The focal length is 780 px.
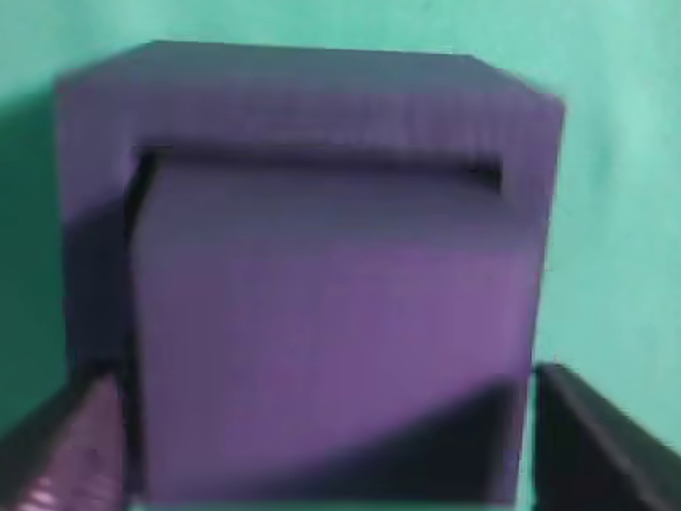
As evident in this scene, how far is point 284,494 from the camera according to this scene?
0.111m

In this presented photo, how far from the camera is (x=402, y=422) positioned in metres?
0.109

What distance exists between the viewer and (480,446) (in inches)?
4.39

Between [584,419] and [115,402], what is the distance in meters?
0.061

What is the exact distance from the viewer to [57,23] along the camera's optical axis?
7.80 inches

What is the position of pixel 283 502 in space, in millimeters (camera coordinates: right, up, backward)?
(-8, -34, -111)

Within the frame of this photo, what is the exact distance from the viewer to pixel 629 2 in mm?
201

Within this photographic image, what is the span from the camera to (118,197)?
5.01 inches

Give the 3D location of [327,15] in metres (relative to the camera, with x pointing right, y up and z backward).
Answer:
(-0.003, 0.063, -0.200)

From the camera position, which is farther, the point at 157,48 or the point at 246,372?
the point at 157,48

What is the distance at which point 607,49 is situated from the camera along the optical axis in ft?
0.670

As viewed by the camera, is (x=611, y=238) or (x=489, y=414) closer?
(x=489, y=414)

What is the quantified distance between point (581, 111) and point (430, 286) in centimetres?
12.6

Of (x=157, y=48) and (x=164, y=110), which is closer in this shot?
(x=164, y=110)

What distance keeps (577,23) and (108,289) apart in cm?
14.0

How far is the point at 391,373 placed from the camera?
0.348 ft

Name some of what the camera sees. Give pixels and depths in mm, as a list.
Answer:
- box (296, 92): 126 mm

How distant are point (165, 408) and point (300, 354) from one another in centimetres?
2.0
